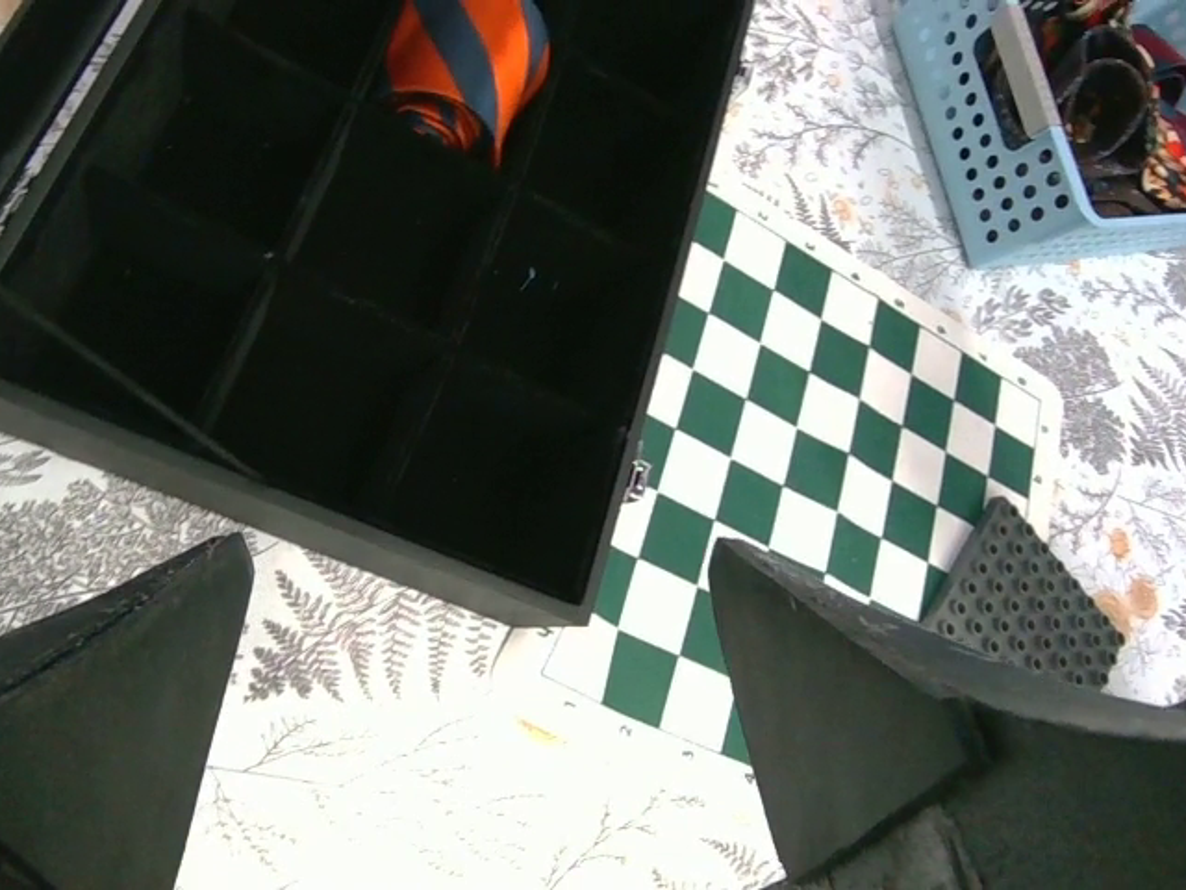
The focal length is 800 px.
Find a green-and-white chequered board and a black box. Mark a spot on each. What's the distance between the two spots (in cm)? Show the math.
Green-and-white chequered board: pixel (842, 425), depth ~ 46.8 cm
Black box: pixel (314, 319), depth ~ 32.2 cm
Offset across the image ~ 28.2 cm
Depth offset = 46.8 - 32.2 = 14.6 cm
Straight-line distance = sqrt(offset across the image**2 + depth offset**2) = sqrt(28.2**2 + 14.6**2) = 31.8 cm
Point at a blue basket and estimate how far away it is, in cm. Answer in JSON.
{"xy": [1027, 221], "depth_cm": 49.3}
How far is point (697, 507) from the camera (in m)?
0.421
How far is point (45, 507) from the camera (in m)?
0.313
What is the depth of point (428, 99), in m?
0.338
